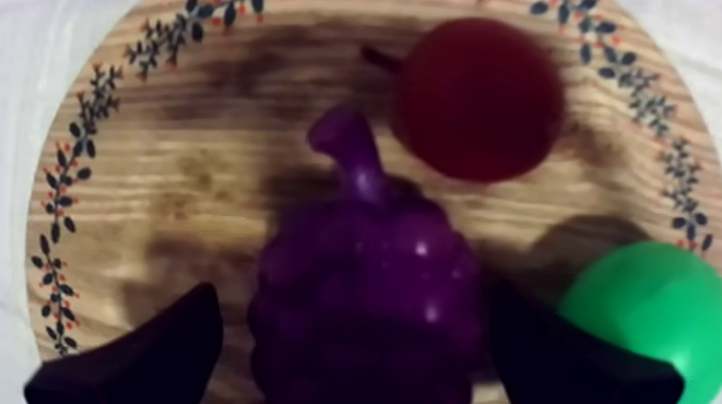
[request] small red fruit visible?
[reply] yep
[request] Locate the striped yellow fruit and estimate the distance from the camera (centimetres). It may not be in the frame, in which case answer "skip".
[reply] skip
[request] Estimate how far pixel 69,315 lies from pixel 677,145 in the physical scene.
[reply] 25.3 centimetres
